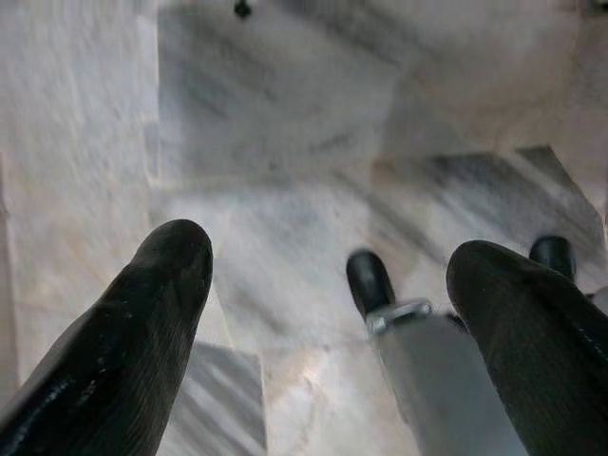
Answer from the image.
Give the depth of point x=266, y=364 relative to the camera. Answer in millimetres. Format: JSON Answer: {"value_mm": 696}
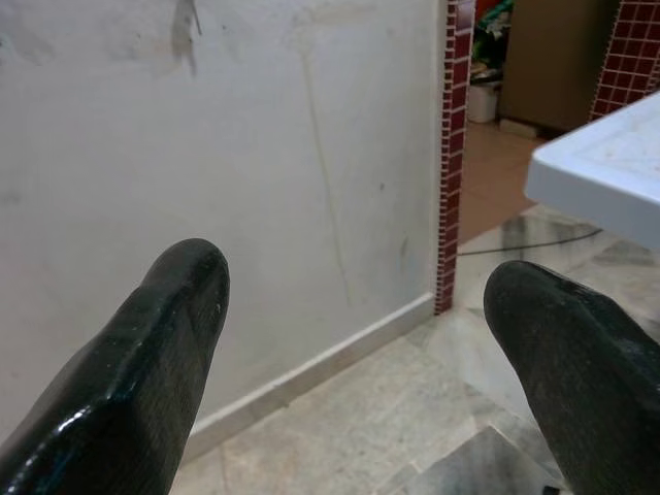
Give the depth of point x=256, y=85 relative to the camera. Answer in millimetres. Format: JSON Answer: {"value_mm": 701}
